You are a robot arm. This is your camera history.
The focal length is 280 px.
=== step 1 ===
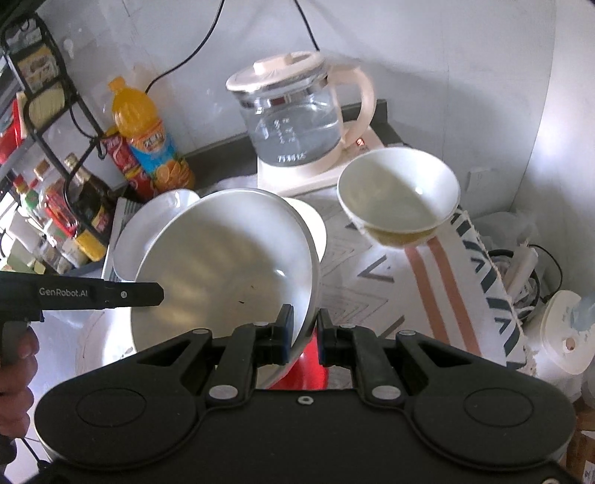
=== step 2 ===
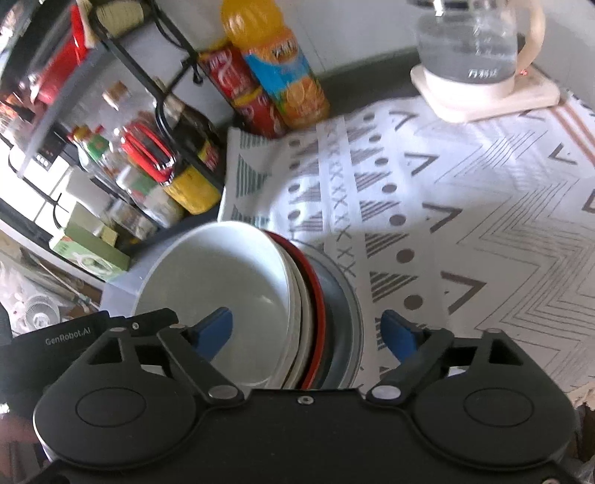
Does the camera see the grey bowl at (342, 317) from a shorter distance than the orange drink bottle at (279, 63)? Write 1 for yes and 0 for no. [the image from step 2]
1
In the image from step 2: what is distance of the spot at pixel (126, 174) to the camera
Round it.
0.37 metres.
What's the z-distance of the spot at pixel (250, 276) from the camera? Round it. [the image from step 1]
0.21 metres.
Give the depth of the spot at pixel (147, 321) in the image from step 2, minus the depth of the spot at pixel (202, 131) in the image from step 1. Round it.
-0.36 metres.
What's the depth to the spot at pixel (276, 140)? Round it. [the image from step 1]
0.38 metres.
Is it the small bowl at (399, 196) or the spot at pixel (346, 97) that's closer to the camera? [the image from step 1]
The small bowl at (399, 196).
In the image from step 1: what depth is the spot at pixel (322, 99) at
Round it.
0.36 metres.
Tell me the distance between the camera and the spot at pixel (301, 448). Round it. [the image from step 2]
0.04 metres.
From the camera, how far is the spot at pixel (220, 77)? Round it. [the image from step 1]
0.44 metres.
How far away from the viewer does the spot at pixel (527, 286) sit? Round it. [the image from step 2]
0.20 metres.
